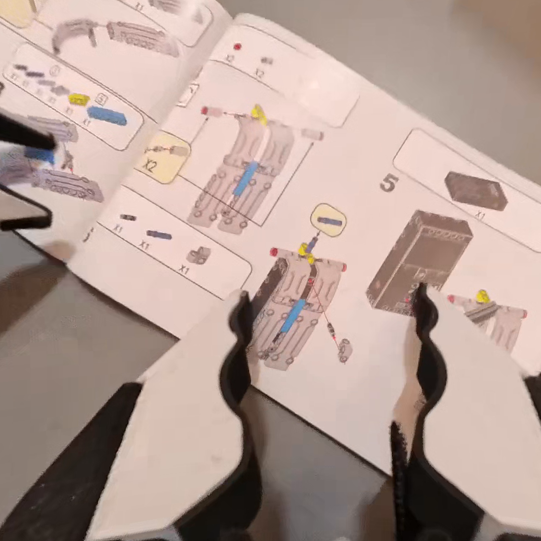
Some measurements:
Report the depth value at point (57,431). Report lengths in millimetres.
Roughly 167mm from the viewpoint.

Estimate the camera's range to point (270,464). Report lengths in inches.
Depth: 5.7in.

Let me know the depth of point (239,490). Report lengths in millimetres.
Maybe 67mm.

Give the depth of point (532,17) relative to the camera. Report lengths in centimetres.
Approximately 16.5cm.

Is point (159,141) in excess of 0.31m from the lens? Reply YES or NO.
NO

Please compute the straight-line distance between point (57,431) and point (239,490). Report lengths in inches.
5.1in

